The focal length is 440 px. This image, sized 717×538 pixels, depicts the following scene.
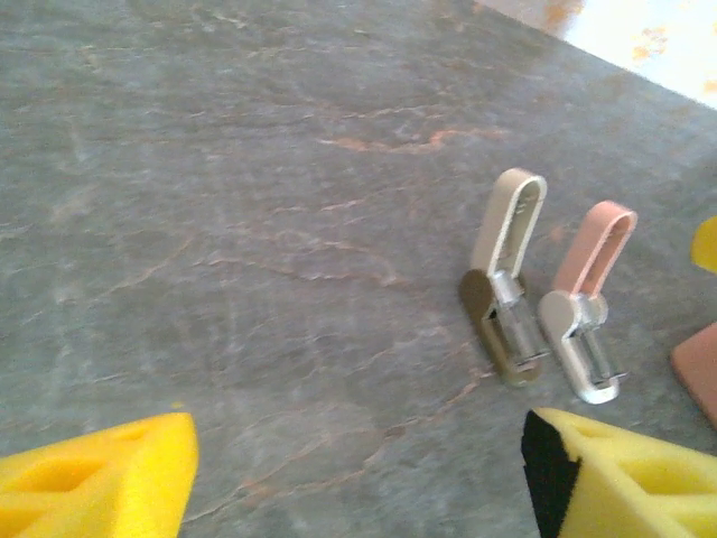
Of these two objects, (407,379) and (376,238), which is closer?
(407,379)

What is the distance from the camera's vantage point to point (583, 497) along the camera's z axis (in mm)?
69

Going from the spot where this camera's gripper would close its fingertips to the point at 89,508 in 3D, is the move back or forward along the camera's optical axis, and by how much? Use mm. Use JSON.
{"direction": "back", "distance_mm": 33}

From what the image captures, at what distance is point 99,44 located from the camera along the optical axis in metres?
0.250

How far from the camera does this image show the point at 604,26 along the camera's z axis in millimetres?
549

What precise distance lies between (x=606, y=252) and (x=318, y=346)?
0.174 metres

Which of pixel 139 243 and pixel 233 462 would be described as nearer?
pixel 233 462

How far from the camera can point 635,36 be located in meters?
0.562

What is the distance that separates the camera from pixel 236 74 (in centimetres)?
28.1

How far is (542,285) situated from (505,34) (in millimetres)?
347

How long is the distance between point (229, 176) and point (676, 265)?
0.368 meters

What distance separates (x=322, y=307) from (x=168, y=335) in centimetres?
7.1

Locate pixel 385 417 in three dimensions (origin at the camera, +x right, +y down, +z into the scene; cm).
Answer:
(1.5, 6.7, 19.9)

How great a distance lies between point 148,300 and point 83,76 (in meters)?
0.139

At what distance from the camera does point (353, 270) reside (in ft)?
0.772

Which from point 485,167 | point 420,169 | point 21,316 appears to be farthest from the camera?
point 485,167

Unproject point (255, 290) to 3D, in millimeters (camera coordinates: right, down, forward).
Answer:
(-46, 10, 207)

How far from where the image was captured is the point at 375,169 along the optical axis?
285 millimetres

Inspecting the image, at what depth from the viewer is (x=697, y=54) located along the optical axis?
587 millimetres

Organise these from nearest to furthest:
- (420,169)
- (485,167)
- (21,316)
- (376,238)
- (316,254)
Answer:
(21,316) < (316,254) < (376,238) < (420,169) < (485,167)

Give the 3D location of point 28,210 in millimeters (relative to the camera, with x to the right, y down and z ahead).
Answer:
(-138, -25, 186)

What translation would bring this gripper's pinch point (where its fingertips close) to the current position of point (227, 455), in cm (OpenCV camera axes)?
(-4.9, 3.6, 7.3)

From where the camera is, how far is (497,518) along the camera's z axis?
0.635 ft

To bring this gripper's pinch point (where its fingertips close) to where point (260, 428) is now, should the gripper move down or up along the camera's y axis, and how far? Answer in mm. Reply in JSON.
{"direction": "down", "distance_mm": 29}

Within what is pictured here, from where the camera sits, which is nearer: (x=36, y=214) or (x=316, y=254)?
(x=36, y=214)

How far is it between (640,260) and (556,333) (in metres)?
0.151

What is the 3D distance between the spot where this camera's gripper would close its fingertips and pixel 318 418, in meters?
0.099
